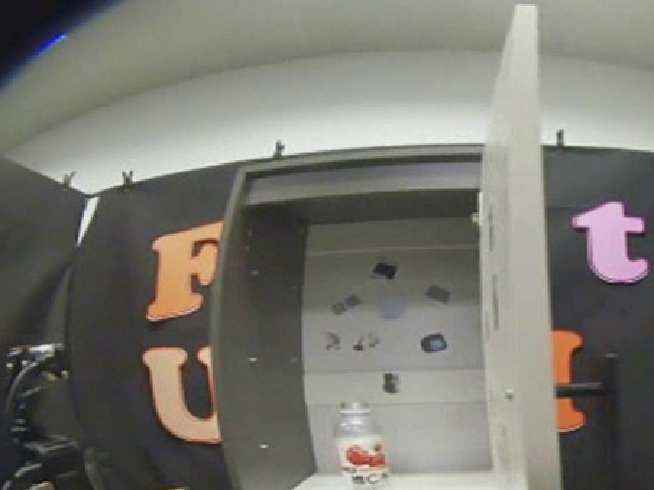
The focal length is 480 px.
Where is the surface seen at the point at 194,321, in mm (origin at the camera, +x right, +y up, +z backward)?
(-398, -214, -1311)

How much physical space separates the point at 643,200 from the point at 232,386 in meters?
1.05

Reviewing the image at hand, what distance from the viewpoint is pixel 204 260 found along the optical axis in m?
1.37

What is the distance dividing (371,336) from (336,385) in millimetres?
136

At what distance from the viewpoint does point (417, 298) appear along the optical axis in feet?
3.14

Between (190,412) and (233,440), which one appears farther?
(190,412)

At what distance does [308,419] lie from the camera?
0.91m

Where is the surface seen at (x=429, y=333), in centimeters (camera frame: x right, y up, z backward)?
(21.0, -20.7, -92.4)

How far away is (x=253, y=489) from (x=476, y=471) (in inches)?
16.85

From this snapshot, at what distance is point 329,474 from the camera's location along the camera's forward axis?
852 mm

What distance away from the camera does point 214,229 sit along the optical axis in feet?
4.62

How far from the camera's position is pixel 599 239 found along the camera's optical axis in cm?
94.9

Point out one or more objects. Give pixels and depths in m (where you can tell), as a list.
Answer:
- door [524,401]
- bottle [361,460]: 0.591 m

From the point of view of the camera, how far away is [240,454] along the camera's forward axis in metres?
0.65

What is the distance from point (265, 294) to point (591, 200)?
78.8 cm

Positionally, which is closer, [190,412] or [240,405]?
[240,405]

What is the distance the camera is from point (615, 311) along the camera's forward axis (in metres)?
0.86
